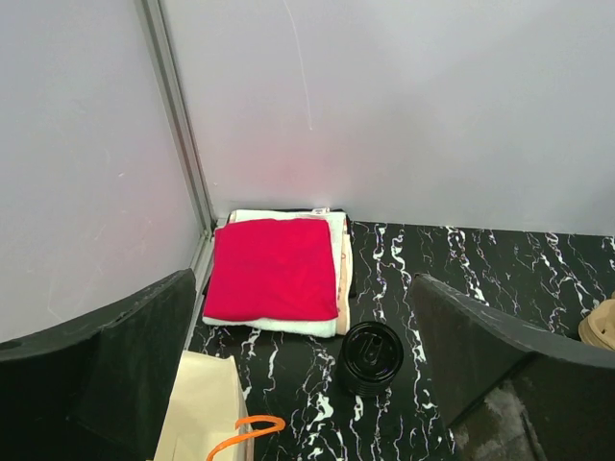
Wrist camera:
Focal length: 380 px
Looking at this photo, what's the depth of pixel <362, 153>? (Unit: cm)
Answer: 71.4 cm
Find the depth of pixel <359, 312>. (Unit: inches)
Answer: 27.1 in
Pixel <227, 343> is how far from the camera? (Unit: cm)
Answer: 64.4 cm
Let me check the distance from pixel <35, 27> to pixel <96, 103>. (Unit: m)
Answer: 0.104 m
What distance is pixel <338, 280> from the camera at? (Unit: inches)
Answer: 27.5 in
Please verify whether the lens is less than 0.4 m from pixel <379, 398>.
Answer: no
